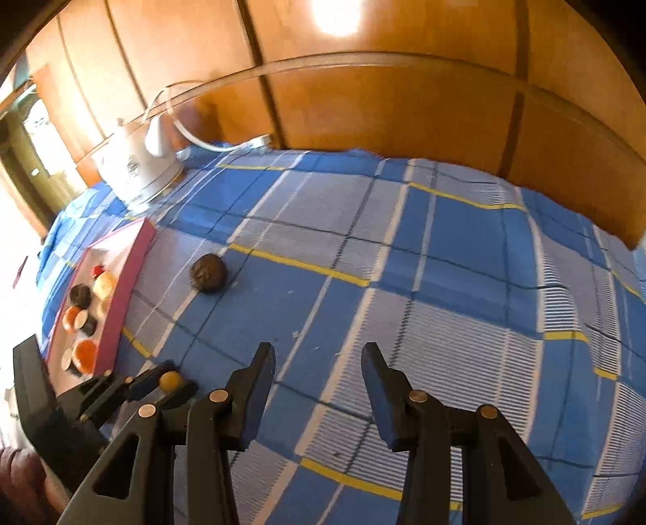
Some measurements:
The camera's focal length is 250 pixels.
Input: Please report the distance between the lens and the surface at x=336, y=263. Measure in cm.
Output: About 23.3 cm
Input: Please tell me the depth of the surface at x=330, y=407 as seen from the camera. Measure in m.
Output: About 0.162 m
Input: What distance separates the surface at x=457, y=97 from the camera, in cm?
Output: About 21.9 cm
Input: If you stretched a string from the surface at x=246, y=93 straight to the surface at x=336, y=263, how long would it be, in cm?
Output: About 35.5 cm
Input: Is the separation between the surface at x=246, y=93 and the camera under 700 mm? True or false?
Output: True
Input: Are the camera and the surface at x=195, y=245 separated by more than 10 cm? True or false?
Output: True
